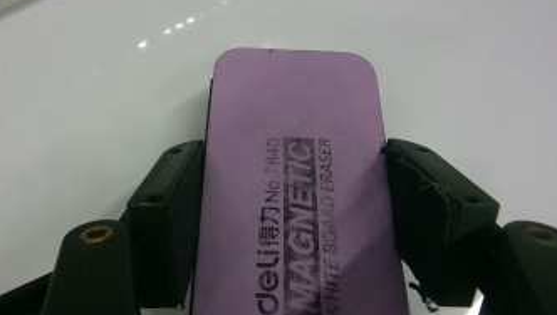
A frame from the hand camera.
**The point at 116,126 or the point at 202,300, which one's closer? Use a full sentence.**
Of the point at 202,300 and the point at 116,126, the lower depth value goes to the point at 202,300.

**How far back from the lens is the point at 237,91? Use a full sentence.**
The camera depth at the point at 237,91 is 3.8 in.

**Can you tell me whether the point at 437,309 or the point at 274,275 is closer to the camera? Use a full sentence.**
When the point at 437,309 and the point at 274,275 are compared by distance to the camera, the closer is the point at 274,275.

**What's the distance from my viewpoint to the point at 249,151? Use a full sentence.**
The camera sees the point at 249,151 at a depth of 3.5 in.

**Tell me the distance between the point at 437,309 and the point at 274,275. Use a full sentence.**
The point at 274,275 lies at a distance from the point at 437,309 of about 2.2 in.

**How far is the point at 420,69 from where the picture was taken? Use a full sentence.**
Seen from the camera, the point at 420,69 lies at a depth of 6.0 in.

